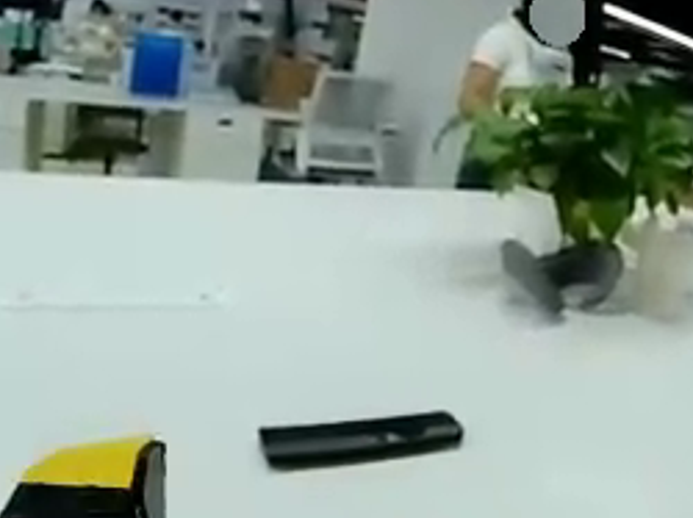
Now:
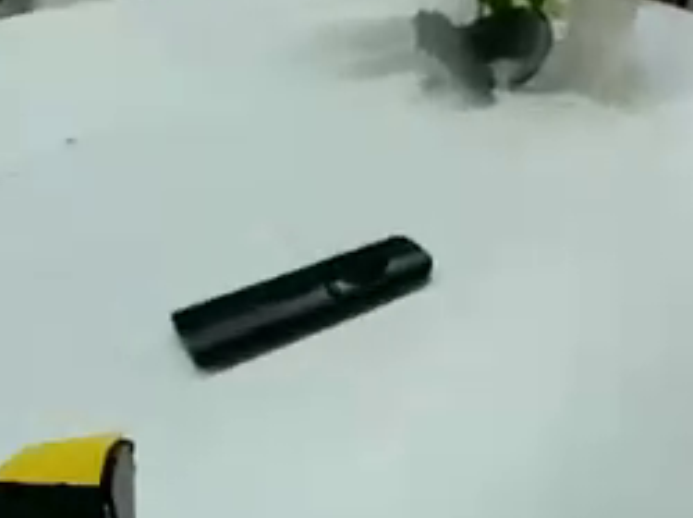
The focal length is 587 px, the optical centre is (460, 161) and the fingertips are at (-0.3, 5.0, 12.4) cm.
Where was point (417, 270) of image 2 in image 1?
[450, 436]
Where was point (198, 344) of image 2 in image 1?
[273, 451]
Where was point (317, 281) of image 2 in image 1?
[374, 430]
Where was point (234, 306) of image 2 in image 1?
[307, 433]
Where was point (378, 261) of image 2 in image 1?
[422, 426]
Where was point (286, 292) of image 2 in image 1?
[349, 432]
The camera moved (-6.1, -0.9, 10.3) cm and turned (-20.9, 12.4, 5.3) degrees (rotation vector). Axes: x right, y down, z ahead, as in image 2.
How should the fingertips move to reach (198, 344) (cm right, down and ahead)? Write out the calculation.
In image 1: (273, 451)
Lens distortion: too large to triangulate
Estimated depth ≈ 24.6 cm
Right of the camera ≈ -12.3 cm
Down from the camera ≈ 8.6 cm
Offset = (right, down, depth) - fingertips = (-12.3, 8.6, 24.6) - (-0.3, 5.0, 12.4) = (-12.0, 3.6, 12.2) cm
Between the fingers? no
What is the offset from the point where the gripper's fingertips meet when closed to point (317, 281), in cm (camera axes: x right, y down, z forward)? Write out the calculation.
In image 1: (374, 430)
Lens distortion: too large to triangulate
Estimated depth ≈ 30.1 cm
Right of the camera ≈ -7.6 cm
Down from the camera ≈ 6.4 cm
Offset = (right, down, depth) - fingertips = (-7.6, 6.4, 30.1) - (-0.3, 5.0, 12.4) = (-7.3, 1.4, 17.7) cm
Between the fingers? no
